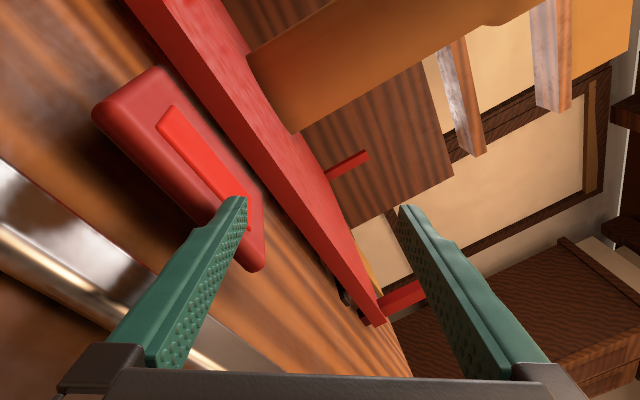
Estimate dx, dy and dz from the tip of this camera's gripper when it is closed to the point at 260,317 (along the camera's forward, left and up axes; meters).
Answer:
(0.054, 0.044, -0.077)

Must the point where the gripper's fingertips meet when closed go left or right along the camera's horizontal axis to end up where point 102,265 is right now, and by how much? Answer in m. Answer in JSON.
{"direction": "left", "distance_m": 0.079}

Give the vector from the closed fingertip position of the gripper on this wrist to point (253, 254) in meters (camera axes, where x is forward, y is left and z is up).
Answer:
(0.015, 0.041, -0.025)

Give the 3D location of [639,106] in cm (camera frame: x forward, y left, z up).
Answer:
(177.9, -184.0, 53.9)

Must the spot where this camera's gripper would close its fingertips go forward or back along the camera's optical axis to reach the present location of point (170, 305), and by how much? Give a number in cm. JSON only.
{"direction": "back", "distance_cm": 8.2}

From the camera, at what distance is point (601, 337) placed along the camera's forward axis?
1.946 m

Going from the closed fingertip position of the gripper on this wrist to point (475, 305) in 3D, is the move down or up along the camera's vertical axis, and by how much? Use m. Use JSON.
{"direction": "down", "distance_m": 0.024}

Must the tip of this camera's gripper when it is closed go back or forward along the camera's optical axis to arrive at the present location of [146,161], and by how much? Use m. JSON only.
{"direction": "back", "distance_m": 0.028}

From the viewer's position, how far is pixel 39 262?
0.303ft

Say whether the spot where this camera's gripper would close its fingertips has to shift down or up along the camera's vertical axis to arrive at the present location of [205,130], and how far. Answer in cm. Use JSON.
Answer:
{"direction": "up", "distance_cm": 5.5}

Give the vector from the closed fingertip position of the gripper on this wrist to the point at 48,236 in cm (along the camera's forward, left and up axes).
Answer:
(-7.0, 8.7, -0.4)

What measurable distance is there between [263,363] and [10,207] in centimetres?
13.5

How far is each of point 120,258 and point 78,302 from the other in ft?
0.071

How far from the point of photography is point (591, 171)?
6.963 feet

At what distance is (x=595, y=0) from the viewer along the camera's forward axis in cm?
101.4

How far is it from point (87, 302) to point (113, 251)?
21 millimetres

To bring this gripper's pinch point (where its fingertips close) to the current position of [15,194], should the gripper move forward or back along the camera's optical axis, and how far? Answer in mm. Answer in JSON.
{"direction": "back", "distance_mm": 73}

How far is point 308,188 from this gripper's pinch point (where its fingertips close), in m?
0.312

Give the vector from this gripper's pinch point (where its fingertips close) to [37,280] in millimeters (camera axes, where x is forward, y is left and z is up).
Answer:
(-75, 87, -16)

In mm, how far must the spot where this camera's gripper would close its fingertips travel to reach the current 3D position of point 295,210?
217
